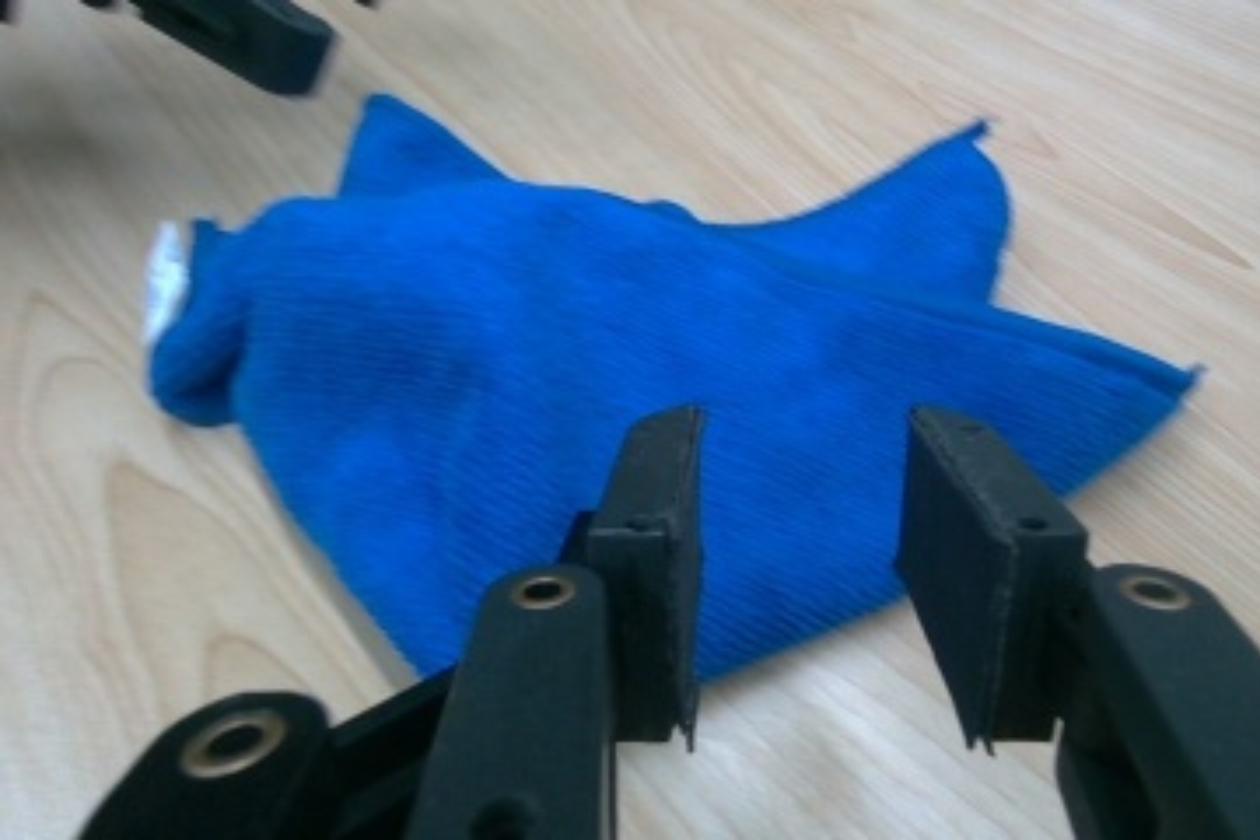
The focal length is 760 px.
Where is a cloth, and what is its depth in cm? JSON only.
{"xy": [530, 351], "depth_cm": 16.0}
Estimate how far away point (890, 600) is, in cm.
15.7
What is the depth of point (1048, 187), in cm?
25.4
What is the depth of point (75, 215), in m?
0.227
